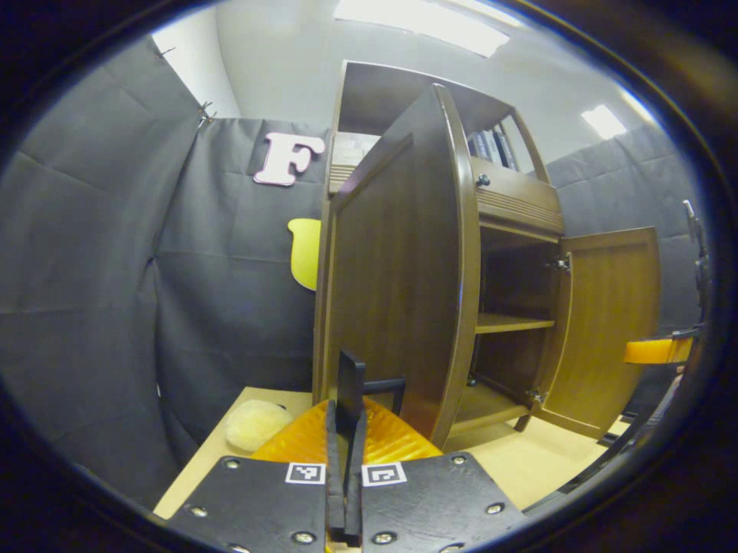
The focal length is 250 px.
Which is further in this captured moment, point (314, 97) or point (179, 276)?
point (314, 97)

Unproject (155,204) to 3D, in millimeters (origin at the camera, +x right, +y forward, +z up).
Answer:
(-242, 192, 98)

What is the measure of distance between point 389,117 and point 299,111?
2.093 feet

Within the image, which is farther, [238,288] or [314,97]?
[314,97]

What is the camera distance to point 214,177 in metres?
0.26

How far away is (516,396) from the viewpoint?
0.18 metres

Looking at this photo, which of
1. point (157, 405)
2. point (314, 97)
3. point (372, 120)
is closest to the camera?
point (157, 405)

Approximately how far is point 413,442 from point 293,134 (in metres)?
0.42

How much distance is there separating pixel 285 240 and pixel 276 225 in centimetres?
2.5

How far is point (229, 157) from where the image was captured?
0.27 metres

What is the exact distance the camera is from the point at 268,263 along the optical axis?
0.882 feet

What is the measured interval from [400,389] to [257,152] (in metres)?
0.37

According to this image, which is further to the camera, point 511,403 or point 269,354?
point 269,354

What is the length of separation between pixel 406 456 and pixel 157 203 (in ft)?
1.10

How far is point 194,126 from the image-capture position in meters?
0.23

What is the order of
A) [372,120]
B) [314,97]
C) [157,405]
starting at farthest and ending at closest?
[314,97], [372,120], [157,405]

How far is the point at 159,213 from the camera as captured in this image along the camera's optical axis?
0.20 meters

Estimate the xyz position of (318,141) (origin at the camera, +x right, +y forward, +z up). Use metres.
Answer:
(-0.072, 0.322, 0.238)

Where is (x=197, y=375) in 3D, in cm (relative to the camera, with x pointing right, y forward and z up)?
(-19.2, 20.7, -13.0)

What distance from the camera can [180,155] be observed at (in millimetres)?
217

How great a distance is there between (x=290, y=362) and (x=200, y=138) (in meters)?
0.39

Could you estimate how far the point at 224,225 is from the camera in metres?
0.26

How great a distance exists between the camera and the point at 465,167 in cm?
7.1
